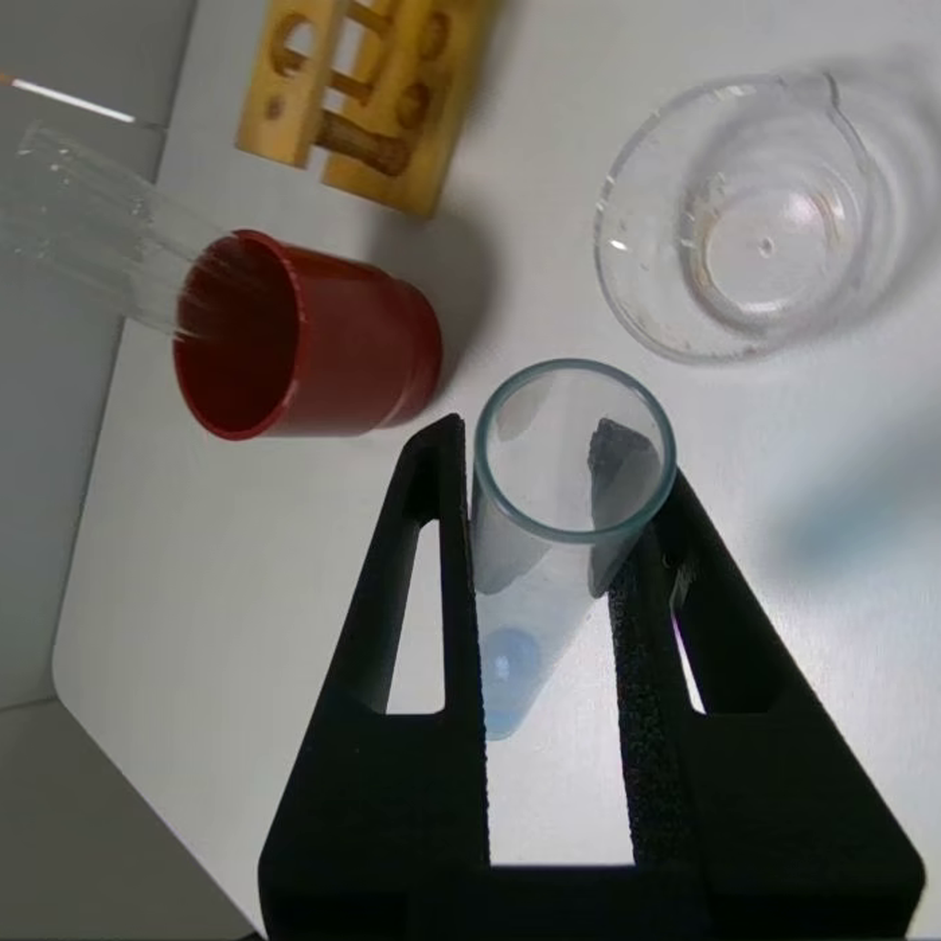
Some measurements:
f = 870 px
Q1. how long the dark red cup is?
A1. Around 10.3 cm

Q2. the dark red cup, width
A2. Around 7.1 cm

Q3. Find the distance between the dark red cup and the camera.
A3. Around 32.0 cm

